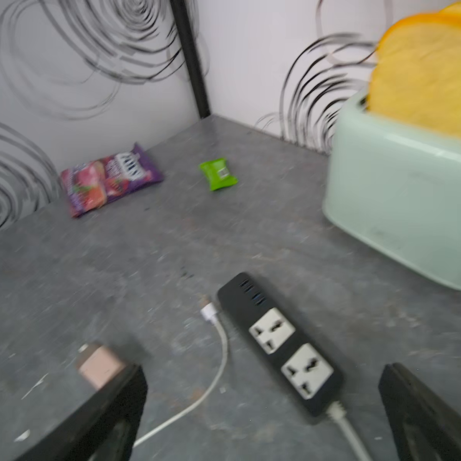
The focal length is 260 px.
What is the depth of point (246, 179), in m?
0.495
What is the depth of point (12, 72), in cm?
45.0
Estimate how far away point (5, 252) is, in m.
0.425
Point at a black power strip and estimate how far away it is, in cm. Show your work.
Pixel: (304, 368)
Endpoints: (229, 282), (332, 401)
Apparent size = √((332 - 229)² + (401 - 282)²) = 157 px
Real size ≈ 15.5 cm
Distance from the camera = focal length · real size / apparent size = 260 · 15.5 / 157 = 25.7 cm
